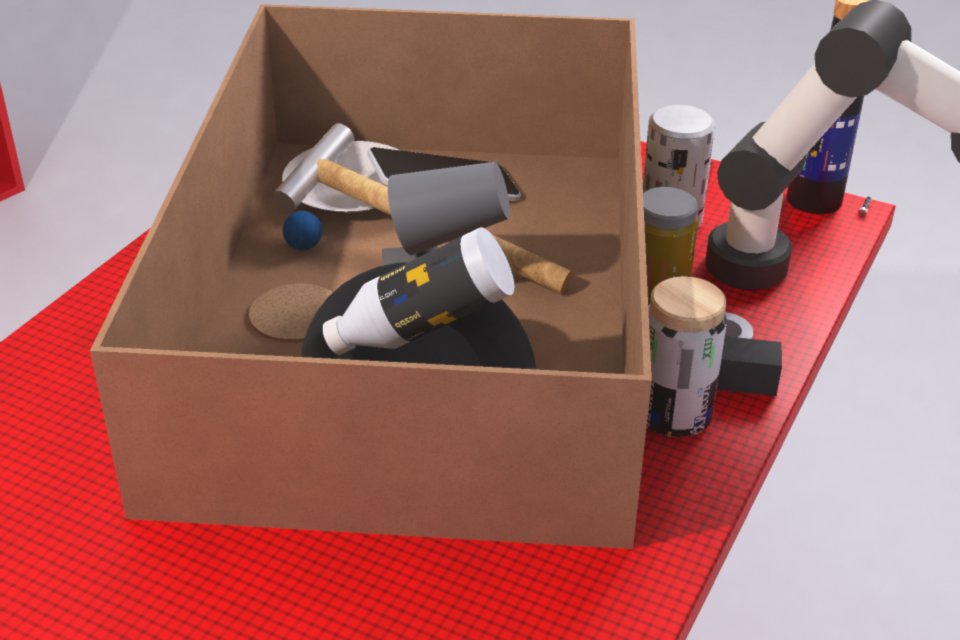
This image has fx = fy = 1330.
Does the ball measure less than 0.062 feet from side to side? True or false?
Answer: False
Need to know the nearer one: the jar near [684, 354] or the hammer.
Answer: jar
